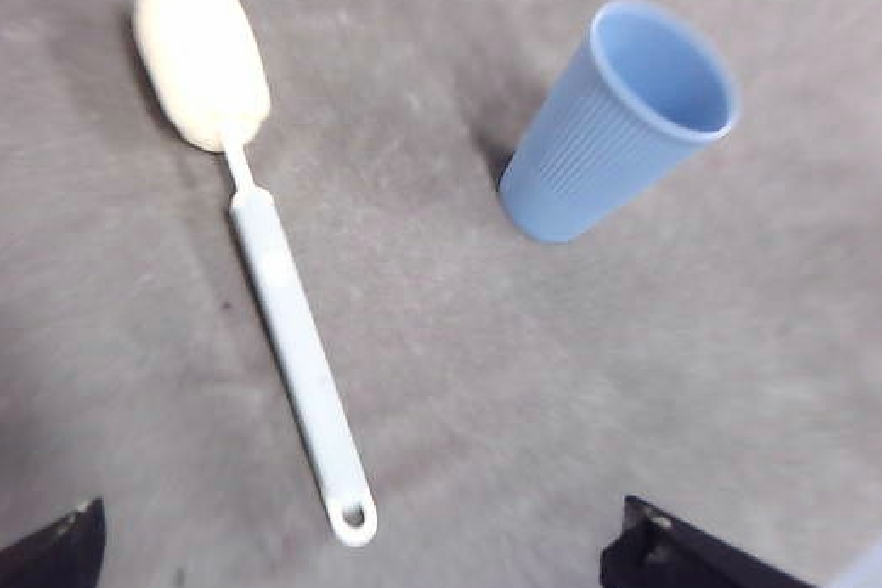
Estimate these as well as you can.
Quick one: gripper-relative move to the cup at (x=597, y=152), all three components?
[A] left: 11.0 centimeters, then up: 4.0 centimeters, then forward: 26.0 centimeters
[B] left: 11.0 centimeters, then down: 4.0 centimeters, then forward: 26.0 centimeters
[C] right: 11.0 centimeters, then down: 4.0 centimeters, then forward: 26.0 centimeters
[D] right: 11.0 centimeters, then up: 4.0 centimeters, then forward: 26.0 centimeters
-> D
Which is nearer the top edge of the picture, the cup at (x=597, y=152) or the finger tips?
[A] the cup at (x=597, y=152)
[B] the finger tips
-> A
